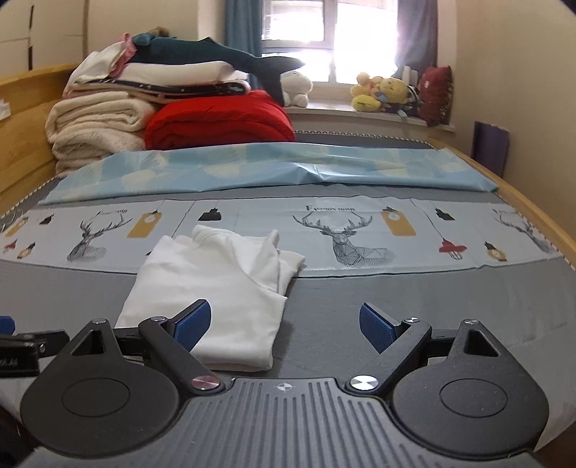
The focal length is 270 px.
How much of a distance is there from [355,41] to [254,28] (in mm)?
844

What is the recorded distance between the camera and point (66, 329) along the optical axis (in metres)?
0.324

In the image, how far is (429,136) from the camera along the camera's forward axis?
4.383 ft

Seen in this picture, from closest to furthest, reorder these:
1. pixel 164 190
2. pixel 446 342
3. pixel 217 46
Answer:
pixel 446 342
pixel 164 190
pixel 217 46

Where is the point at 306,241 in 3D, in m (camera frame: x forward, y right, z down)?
(0.547, 0.042, -0.001)

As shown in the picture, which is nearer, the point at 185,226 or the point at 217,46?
the point at 185,226

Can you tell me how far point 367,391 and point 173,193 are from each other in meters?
0.808

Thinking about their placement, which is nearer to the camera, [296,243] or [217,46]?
[296,243]

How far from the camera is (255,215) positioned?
0.637 metres

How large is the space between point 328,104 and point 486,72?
1.063 m

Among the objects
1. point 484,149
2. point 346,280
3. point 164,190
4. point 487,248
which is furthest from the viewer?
point 484,149

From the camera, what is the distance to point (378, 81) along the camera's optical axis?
132.9 centimetres

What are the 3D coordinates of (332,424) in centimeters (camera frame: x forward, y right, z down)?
(4.5, 0.9, 3.7)

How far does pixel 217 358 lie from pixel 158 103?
1055 millimetres

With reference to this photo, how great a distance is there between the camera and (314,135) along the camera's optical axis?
132.1cm

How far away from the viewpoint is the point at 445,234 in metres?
0.561

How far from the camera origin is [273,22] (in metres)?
1.729

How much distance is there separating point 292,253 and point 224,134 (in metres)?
0.620

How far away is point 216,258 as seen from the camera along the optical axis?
1.428 ft

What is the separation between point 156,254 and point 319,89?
1.998m

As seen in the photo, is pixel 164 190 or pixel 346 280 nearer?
pixel 346 280

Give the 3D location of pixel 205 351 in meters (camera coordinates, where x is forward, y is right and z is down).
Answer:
(0.290, -0.095, 0.130)

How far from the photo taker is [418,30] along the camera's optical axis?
134.6cm
